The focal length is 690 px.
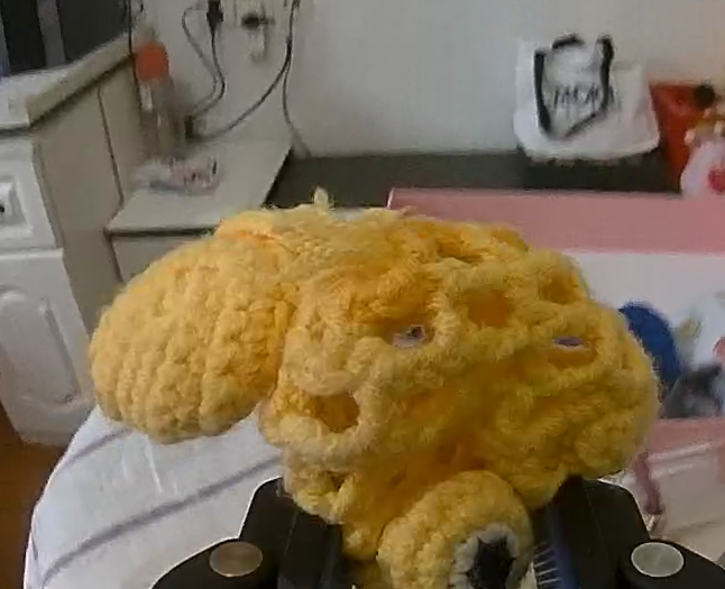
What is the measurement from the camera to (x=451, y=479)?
0.093 m

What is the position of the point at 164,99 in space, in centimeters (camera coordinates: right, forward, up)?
(-44.6, 147.2, 42.4)

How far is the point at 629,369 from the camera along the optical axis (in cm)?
9.9

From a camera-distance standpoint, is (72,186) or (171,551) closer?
(171,551)

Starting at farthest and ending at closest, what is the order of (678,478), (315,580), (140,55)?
1. (140,55)
2. (678,478)
3. (315,580)

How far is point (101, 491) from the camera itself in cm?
35.9

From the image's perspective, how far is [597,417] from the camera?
0.097m

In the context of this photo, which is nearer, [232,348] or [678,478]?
[232,348]

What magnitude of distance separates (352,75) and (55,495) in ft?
4.290

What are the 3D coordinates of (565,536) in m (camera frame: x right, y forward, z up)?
(0.027, 0.088, -0.033)

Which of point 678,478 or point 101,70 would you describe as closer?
point 678,478

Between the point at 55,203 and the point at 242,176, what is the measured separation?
0.410 meters

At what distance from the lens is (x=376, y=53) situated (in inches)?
58.39

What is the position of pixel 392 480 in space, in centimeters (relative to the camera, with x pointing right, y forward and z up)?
(0.4, 9.3, -2.5)

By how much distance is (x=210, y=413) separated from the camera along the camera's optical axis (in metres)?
0.096

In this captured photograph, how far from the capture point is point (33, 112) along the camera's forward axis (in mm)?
1053

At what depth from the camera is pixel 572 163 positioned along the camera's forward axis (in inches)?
56.08

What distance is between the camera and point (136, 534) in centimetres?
33.4

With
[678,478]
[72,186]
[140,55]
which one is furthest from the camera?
[140,55]

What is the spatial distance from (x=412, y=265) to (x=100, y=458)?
341mm

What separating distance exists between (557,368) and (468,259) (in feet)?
0.066

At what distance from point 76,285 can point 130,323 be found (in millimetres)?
1231
